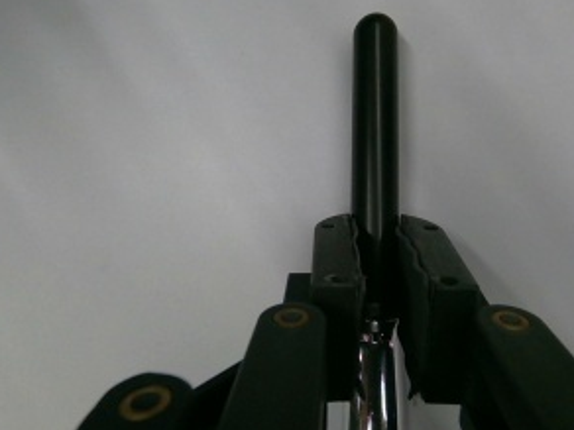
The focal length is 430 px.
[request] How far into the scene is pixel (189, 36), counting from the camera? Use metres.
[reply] Depth: 0.13 metres.
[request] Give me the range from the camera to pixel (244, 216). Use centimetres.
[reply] It's about 12 centimetres away.
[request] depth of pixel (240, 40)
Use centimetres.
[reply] I'd say 13 centimetres.
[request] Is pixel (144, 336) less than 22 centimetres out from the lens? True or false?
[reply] true
